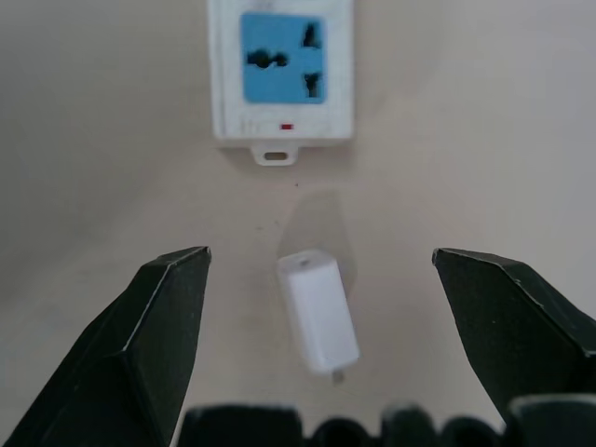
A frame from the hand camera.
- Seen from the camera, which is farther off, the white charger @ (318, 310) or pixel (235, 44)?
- I think the white charger @ (318, 310).
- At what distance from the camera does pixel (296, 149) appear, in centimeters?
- 18.3 centimeters from the camera.
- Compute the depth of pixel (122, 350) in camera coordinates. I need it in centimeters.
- Estimated at 5.9 centimeters.
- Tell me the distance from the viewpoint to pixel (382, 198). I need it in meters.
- It's about 0.208 meters away.
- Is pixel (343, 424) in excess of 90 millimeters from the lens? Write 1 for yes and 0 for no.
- 0
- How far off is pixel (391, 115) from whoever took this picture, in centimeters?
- Approximately 20.0 centimeters.
